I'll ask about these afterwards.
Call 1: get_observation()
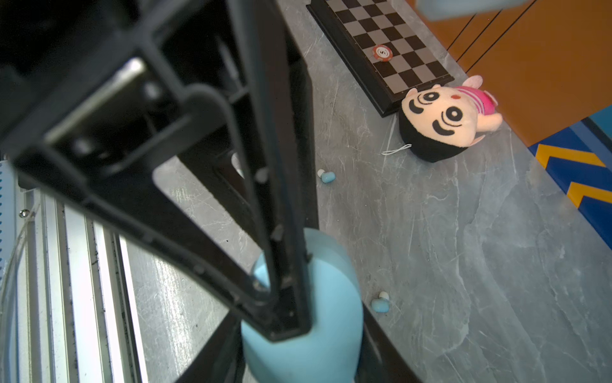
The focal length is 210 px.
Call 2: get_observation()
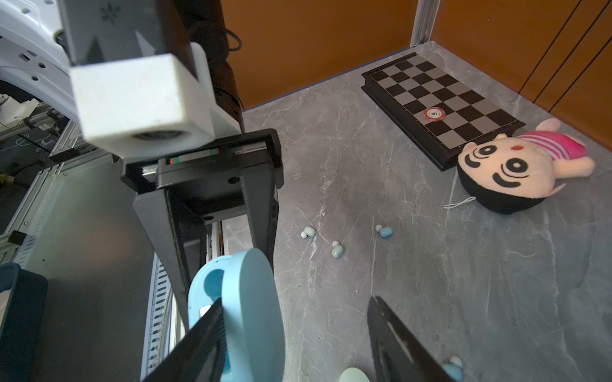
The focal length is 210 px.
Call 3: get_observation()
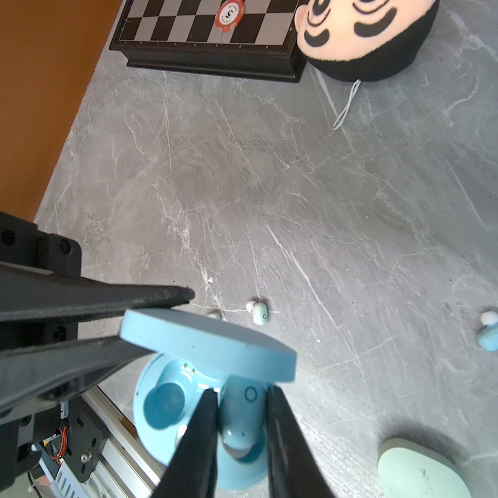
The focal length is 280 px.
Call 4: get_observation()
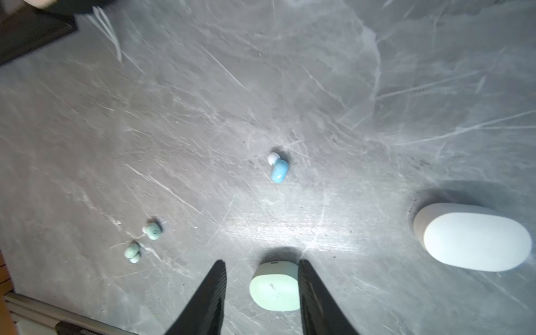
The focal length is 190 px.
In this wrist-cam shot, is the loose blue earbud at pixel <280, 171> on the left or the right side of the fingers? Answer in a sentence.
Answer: The loose blue earbud at pixel <280, 171> lies to the gripper's right.
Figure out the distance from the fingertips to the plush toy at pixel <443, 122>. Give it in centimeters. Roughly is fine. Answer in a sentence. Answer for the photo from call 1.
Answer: The plush toy at pixel <443, 122> is located 33 cm from the end effector's fingertips.
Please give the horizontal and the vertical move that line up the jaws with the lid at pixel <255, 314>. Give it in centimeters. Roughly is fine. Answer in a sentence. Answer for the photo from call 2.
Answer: Aligning the claw with the lid at pixel <255, 314> in the gripper's own frame takes 2 cm left and 0 cm down.
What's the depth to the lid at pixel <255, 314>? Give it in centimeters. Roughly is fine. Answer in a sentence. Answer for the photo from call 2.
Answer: The estimated depth of the lid at pixel <255, 314> from the camera is 9 cm.
